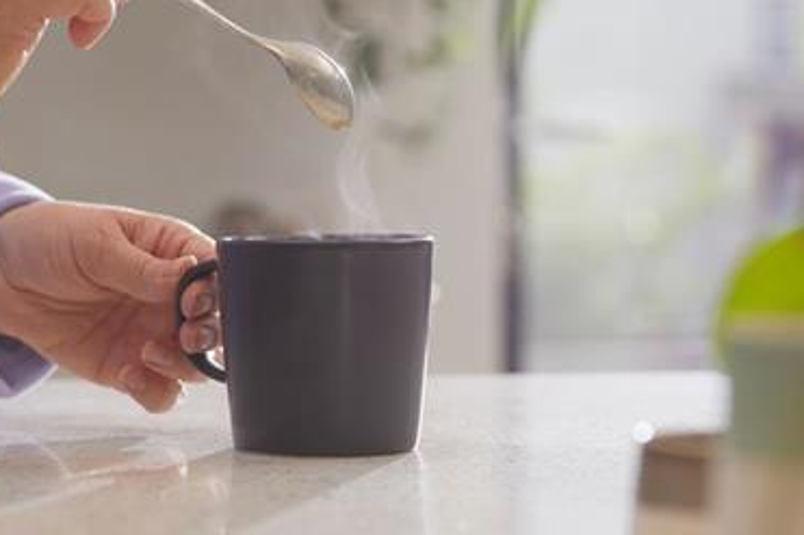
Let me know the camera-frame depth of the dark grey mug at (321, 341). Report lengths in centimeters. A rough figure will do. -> About 122 centimeters.
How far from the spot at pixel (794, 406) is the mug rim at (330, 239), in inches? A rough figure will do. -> About 14 inches.
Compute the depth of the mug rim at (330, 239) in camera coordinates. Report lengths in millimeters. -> About 1232 millimeters.
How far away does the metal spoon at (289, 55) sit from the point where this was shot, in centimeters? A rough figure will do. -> About 135 centimeters.
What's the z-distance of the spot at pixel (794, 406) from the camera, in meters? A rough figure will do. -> About 0.91 meters.
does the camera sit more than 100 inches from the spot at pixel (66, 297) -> No.
